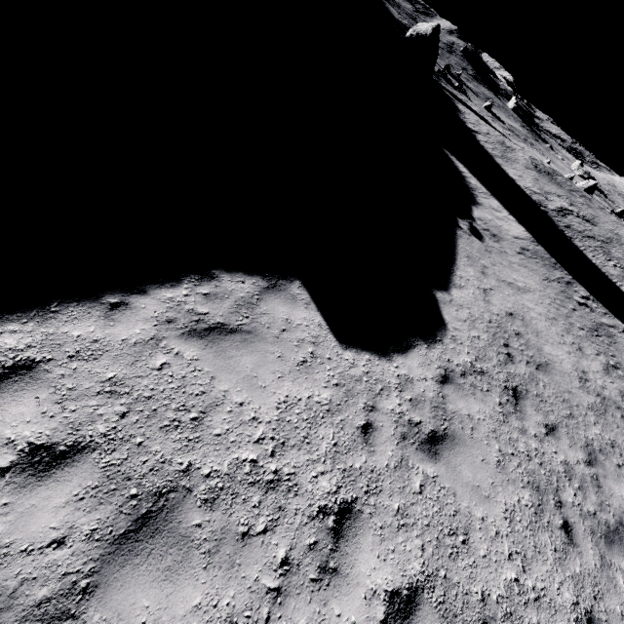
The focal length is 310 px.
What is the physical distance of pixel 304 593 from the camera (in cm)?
325

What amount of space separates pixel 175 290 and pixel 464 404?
595 centimetres

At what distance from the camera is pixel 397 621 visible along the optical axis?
136 inches

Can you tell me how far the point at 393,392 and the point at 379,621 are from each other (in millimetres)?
3087

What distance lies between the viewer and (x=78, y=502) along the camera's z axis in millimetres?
2951

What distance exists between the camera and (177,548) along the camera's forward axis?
3049 mm

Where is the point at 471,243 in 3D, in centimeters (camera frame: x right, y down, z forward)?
(660, -285, 1291)

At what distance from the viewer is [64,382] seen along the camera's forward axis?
353 cm

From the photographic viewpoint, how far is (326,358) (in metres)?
5.52

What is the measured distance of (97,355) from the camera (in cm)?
387

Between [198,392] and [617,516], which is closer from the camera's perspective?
[198,392]

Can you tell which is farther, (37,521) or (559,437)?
(559,437)

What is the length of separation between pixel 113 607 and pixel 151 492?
0.86m

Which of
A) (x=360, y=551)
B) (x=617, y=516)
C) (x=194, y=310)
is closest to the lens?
(x=360, y=551)

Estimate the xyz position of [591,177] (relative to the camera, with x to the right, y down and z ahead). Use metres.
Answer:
(70.00, -33.60, 78.19)

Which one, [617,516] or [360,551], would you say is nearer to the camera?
[360,551]

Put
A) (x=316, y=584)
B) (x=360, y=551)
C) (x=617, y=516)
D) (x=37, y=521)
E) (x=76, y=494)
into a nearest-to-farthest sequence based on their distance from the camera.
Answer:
(x=37, y=521) → (x=76, y=494) → (x=316, y=584) → (x=360, y=551) → (x=617, y=516)

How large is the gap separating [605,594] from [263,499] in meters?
5.82

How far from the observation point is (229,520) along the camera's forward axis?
11.1ft

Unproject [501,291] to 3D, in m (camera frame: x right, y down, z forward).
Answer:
(6.82, -0.75, 11.22)

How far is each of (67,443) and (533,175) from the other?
31.0 meters

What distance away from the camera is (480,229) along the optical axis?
1447 centimetres

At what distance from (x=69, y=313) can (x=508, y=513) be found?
23.7ft
